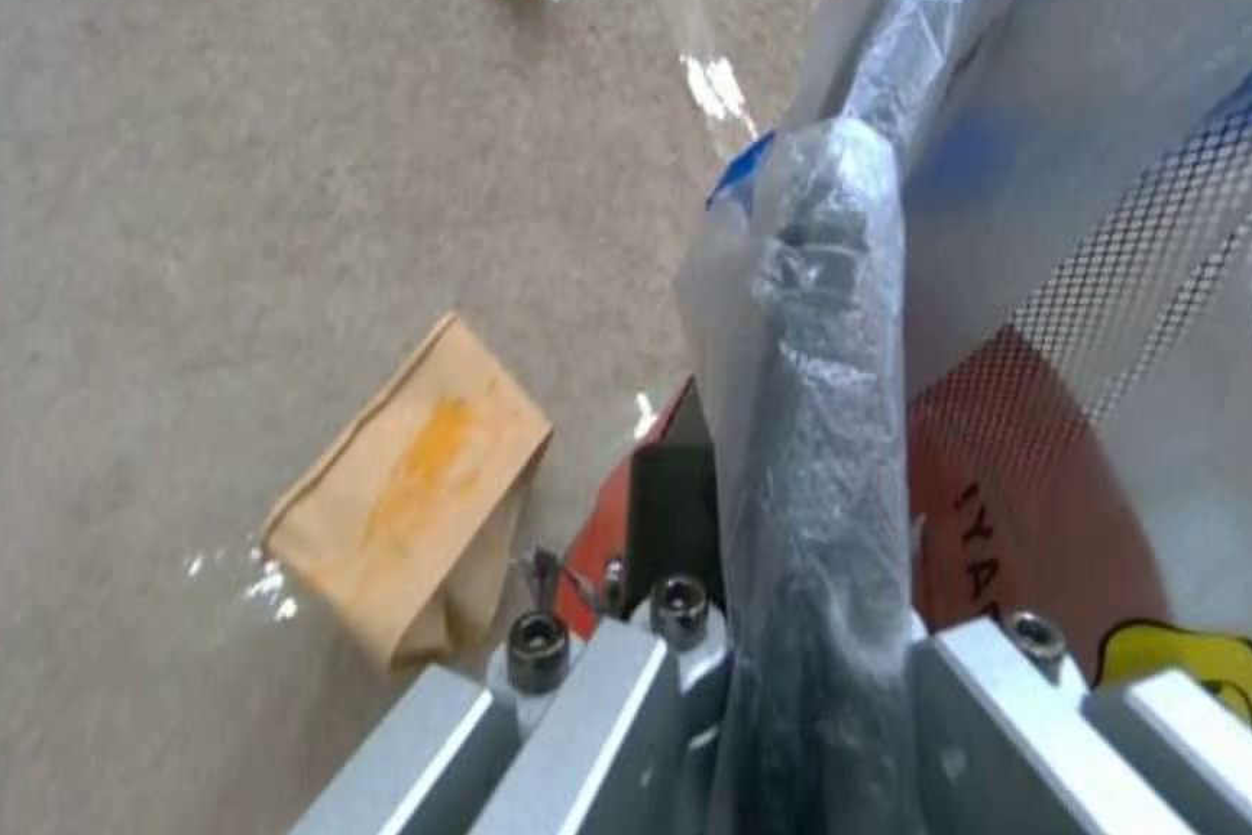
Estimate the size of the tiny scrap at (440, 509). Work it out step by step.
Physical size ≈ 10.9 cm
Endpoints: (347, 426), (506, 568)
Size in the image = √((506 − 347)² + (568 − 426)²) = 213 px
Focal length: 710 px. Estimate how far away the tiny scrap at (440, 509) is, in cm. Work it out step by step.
Depth = focal length × physical size / size in the image = 710 × 10.9 / 213 = 36.3 cm
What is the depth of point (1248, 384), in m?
0.174
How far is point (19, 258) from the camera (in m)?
0.419
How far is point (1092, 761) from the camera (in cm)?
7.0
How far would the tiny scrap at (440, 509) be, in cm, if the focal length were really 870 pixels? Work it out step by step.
Depth = focal length × physical size / size in the image = 870 × 10.9 / 213 = 44.5 cm
